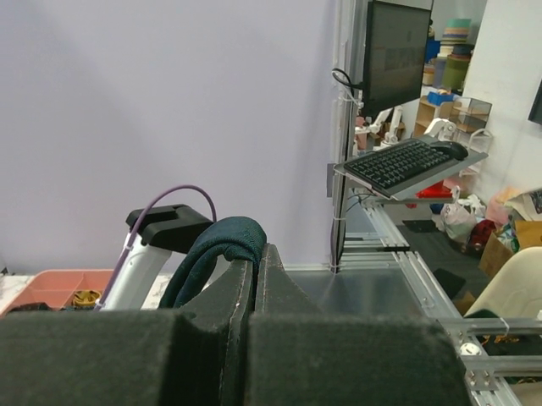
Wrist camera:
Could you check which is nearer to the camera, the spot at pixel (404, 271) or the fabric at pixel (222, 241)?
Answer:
The fabric at pixel (222, 241)
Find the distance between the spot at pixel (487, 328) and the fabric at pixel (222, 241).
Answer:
91.2 cm
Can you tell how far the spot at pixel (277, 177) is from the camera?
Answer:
98.0 cm
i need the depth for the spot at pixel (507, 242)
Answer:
205.6 cm
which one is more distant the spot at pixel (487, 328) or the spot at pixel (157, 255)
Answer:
The spot at pixel (487, 328)
